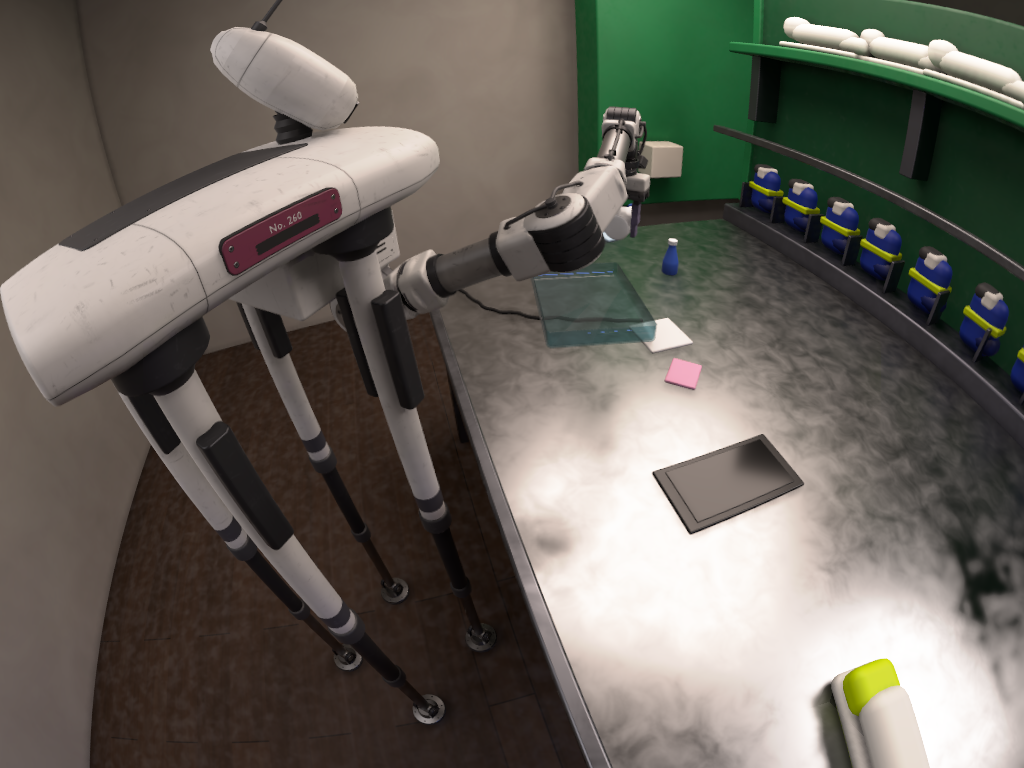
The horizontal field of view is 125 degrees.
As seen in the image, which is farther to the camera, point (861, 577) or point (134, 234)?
point (861, 577)

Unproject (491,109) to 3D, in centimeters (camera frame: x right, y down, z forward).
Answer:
(-11.6, -155.0, 234.6)

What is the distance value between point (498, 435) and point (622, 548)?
32.2cm

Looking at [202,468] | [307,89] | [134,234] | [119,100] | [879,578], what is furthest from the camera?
[119,100]

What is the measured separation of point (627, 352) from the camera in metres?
1.062

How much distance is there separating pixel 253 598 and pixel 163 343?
152.0 cm

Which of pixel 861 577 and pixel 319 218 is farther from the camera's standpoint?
pixel 861 577

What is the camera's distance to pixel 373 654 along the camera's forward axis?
2.451 feet

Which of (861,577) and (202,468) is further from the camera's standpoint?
(861,577)

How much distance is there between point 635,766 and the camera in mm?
422

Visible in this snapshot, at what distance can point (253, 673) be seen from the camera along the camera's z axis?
1.176 metres

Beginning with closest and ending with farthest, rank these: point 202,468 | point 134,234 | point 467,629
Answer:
point 134,234
point 202,468
point 467,629

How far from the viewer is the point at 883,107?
1.102 m

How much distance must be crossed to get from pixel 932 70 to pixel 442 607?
2391 millimetres

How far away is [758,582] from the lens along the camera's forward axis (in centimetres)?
60.0

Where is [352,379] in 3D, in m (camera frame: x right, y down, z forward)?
(-0.833, -0.023, 2.360)

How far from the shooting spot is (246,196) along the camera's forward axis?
342 millimetres

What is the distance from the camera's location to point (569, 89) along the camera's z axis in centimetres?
237.7

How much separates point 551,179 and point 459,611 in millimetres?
2430

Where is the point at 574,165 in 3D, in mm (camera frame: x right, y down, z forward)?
(388, -1358, 2691)

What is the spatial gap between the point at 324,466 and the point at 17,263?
1.702 m

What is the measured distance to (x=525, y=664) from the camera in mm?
1235

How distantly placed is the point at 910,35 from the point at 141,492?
3707mm
